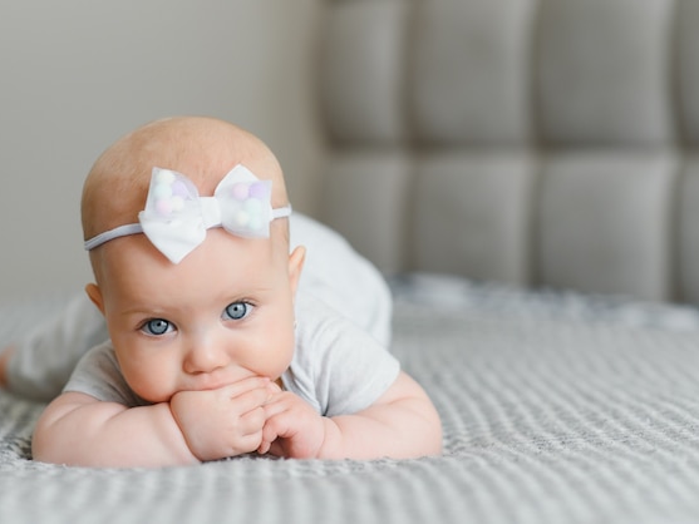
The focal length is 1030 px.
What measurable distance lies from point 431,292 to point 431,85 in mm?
498

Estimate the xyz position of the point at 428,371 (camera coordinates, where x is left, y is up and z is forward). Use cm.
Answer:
(-11, -15, 141)

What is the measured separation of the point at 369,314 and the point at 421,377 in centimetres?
11

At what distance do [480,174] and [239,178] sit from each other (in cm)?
137

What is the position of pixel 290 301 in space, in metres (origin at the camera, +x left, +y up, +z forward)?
(0.05, -0.04, 0.93)

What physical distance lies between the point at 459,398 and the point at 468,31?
1.18 metres

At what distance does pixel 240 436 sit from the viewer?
2.81ft

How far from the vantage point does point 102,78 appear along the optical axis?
2520 mm

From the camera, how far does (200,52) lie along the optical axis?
2627mm

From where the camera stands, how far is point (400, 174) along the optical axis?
2.38 meters

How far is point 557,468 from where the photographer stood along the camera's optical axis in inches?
31.4

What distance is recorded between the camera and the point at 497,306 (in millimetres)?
1950

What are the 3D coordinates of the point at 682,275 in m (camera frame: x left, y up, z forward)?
(-0.61, -0.02, 1.89)

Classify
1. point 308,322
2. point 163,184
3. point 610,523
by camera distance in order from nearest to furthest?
point 610,523
point 163,184
point 308,322

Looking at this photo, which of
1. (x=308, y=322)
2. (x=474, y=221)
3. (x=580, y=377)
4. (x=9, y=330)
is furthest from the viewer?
(x=474, y=221)

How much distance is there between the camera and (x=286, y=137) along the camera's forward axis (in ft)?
8.96

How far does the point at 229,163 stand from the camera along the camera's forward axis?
894mm

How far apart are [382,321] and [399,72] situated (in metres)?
1.09

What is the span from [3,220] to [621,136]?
1.45 metres

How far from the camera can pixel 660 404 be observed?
43.7 inches

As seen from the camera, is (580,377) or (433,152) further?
(433,152)

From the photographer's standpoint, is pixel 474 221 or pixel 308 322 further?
pixel 474 221
